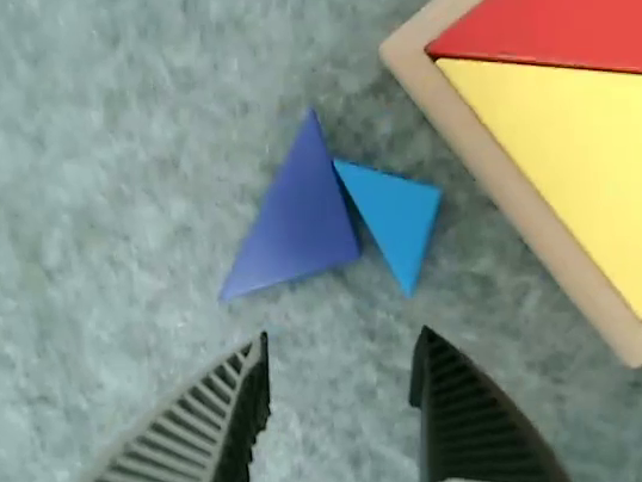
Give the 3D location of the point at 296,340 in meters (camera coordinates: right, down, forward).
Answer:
(-0.008, 0.031, 0.168)

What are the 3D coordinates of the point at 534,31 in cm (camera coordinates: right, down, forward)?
(5.8, -5.7, 15.0)

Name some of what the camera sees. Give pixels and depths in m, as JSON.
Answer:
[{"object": "dark blue triangle", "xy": [292, 216], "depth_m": 0.161}, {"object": "light blue triangle", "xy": [395, 218], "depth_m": 0.157}, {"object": "tray", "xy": [504, 193], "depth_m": 0.158}]

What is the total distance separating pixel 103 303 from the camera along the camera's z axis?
172mm

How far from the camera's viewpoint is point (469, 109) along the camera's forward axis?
15.4 centimetres

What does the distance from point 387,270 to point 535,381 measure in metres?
0.056

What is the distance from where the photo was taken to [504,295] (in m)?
0.163

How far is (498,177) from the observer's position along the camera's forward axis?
0.514 feet

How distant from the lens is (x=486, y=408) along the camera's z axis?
94mm

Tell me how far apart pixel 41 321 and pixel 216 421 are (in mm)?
111

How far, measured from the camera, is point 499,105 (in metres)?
0.154

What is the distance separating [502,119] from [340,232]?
0.182 feet

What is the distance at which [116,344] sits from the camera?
17.3 centimetres

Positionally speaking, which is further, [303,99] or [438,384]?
[303,99]

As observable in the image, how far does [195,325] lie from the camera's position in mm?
170

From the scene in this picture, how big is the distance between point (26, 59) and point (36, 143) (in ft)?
0.086

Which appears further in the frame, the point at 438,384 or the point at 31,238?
the point at 31,238
